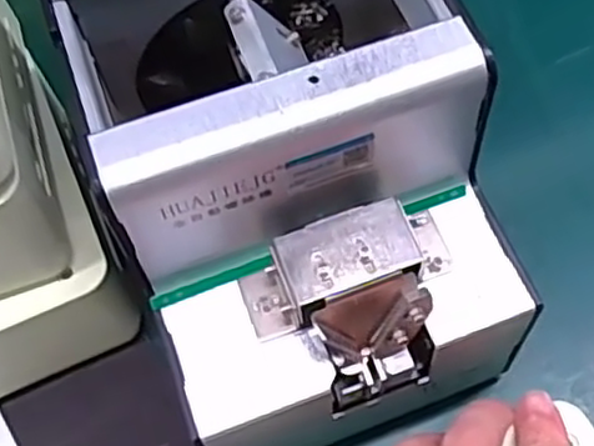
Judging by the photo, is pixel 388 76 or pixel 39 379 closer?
pixel 388 76

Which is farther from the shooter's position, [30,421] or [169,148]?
[30,421]

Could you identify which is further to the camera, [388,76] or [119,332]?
[119,332]

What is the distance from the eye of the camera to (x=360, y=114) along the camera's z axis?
24.4cm

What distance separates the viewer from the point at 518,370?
351 mm

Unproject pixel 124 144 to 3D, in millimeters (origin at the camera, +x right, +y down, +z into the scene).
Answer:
(-50, -23, 238)

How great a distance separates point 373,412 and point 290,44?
0.490ft

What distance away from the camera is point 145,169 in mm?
236

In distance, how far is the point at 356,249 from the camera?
0.267 m

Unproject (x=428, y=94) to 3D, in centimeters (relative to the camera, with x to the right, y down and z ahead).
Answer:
(4.1, -4.0, 24.9)

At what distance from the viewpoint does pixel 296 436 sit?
0.325 metres

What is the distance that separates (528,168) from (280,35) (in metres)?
0.159

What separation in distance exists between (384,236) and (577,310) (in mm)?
138

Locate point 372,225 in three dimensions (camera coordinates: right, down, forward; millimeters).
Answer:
(25, 1, 270)

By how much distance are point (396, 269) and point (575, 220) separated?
153 millimetres

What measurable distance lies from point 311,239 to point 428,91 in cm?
6.2

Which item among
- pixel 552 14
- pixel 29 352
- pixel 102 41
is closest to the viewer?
pixel 102 41

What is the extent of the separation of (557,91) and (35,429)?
29.4 centimetres

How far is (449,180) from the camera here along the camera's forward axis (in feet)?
0.978

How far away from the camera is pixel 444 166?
11.82 inches

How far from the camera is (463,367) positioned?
1.061ft

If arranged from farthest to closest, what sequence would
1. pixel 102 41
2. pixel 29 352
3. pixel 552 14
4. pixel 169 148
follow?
1. pixel 552 14
2. pixel 29 352
3. pixel 102 41
4. pixel 169 148

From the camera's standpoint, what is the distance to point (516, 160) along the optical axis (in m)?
0.392
